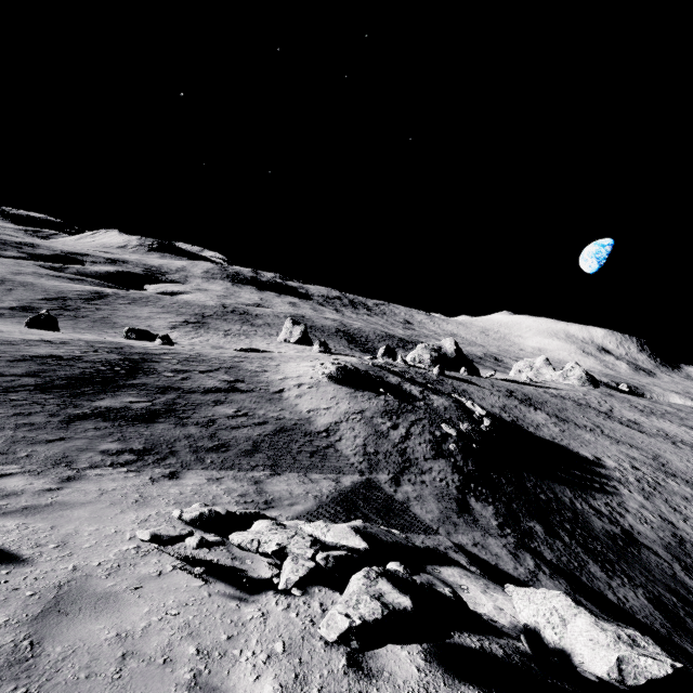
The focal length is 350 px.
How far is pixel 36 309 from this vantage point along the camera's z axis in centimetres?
4900

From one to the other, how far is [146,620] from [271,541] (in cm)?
149

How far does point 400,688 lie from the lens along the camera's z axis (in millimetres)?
3059

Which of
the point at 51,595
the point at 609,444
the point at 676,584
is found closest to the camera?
the point at 51,595

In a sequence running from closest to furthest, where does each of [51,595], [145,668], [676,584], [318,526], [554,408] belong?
[145,668] → [51,595] → [318,526] → [676,584] → [554,408]

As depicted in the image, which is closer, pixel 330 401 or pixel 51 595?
pixel 51 595

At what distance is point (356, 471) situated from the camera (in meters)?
13.7

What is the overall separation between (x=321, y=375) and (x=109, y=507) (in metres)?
18.2

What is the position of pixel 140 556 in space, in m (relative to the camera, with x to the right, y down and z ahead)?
(-2.79, 2.84, 4.69)

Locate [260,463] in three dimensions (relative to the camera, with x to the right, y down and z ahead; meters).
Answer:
(-2.80, 3.83, 11.29)

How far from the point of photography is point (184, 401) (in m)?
14.8

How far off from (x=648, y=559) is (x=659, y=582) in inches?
87.2

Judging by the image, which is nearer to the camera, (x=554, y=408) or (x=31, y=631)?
(x=31, y=631)

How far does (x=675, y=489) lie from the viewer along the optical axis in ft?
82.0

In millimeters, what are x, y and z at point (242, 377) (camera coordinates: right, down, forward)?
(-6385, 1886, 21172)

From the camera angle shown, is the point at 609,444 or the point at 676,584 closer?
the point at 676,584

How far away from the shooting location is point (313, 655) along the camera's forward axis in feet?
11.3

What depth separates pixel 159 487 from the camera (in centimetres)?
747

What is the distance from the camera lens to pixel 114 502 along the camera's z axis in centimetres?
617

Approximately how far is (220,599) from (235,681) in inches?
47.4

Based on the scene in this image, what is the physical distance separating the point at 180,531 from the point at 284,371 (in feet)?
68.2

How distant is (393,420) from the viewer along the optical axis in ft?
66.8

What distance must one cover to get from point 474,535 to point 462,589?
821cm
